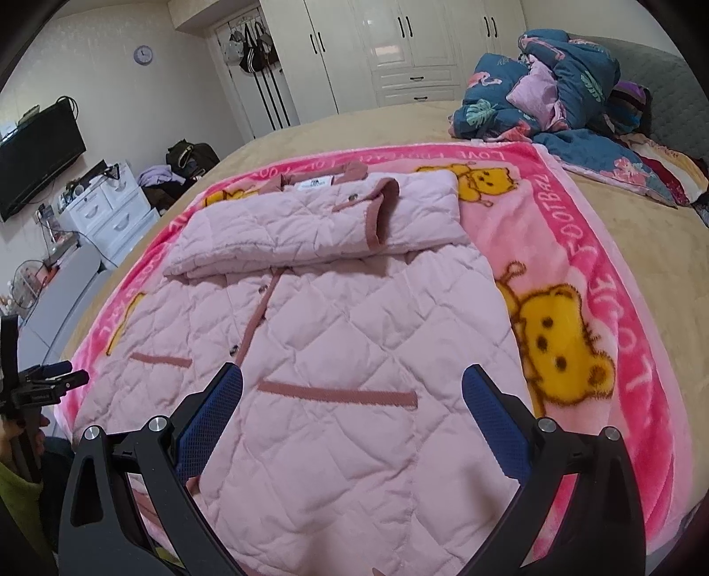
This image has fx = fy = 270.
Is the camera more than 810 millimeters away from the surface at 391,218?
no
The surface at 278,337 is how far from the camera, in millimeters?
273 millimeters
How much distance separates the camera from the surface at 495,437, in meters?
0.074 meters
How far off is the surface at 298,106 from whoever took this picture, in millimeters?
2167 millimeters
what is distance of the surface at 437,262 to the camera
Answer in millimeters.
295 millimeters
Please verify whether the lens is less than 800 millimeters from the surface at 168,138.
no
